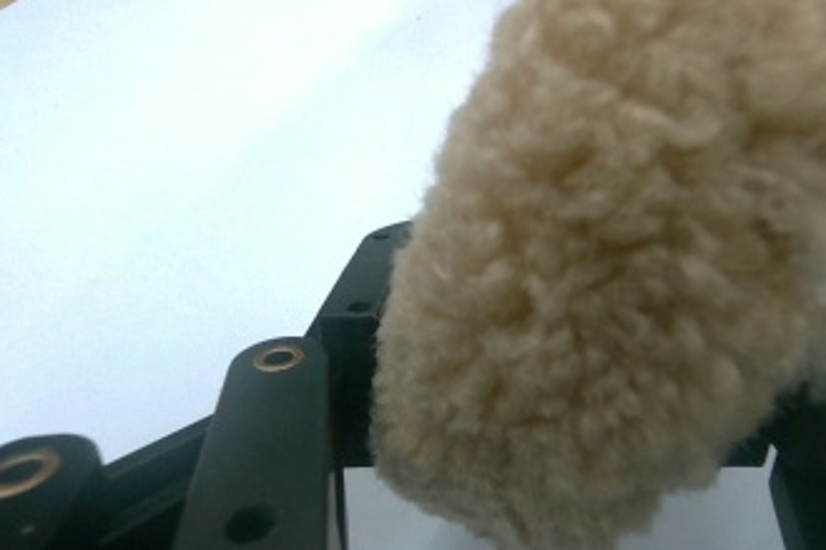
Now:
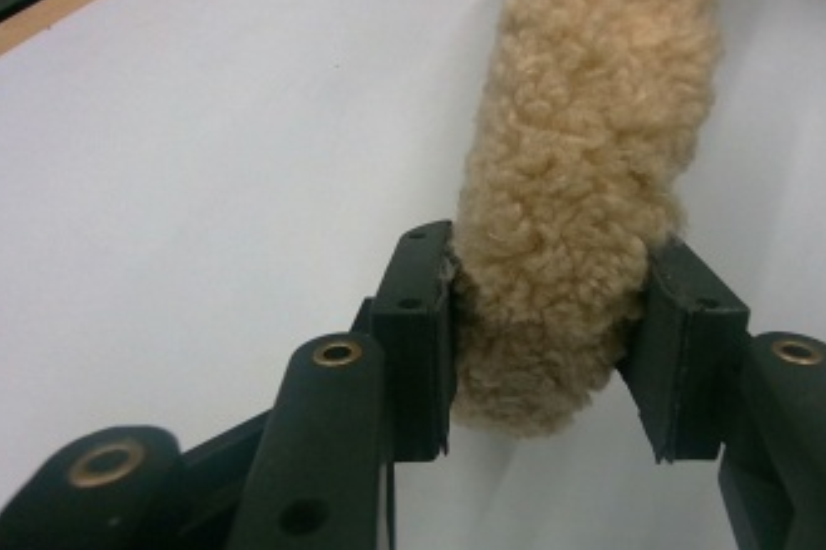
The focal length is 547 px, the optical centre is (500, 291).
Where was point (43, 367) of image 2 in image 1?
[61, 361]
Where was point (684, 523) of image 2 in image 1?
out of view
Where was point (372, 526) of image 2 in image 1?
on the gripper
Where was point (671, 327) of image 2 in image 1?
on the gripper
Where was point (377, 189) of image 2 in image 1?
hidden
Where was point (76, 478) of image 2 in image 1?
on the gripper
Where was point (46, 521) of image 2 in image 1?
on the gripper
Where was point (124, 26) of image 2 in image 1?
out of view
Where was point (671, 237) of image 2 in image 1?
moved
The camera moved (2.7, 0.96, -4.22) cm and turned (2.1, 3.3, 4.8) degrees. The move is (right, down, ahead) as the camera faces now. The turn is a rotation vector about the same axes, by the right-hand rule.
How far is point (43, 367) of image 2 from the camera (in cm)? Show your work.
In image 1: (61, 361)
Lens distortion: small
Without the rotation = (61, 361) rotated by (-2.1, -3.3, -4.8) degrees = (12, 426)
Disparity in y = 426 - 367 = 59 px
Pixels from centre = 426 - 291 = 135 px
Depth = (focal length × move down - pixels from centre × move ahead) / disparity = (547 × 0.96 - 135 × (-4.22)) / 59 = (525.12 - (-569.7)) / 59 = 1094.82 / 59 = 18.6 cm
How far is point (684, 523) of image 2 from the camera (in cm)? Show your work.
In image 1: out of view, so can't triangulate
Depth ≈ 14.2 cm
